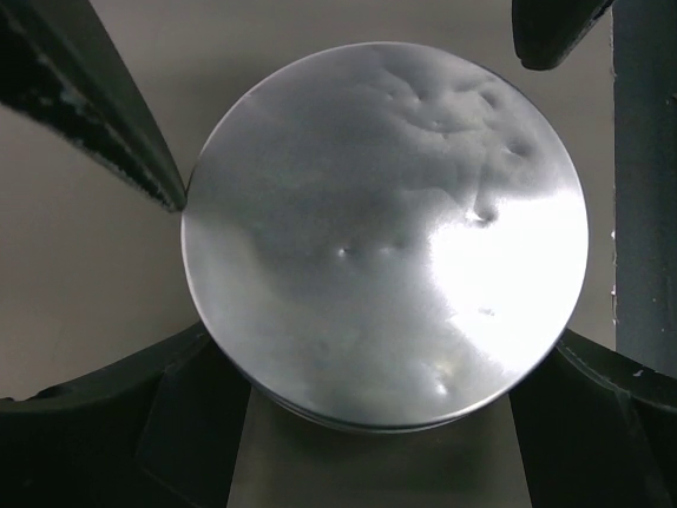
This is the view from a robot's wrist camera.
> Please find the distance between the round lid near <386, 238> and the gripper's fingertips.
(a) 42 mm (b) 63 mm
(b) 63 mm
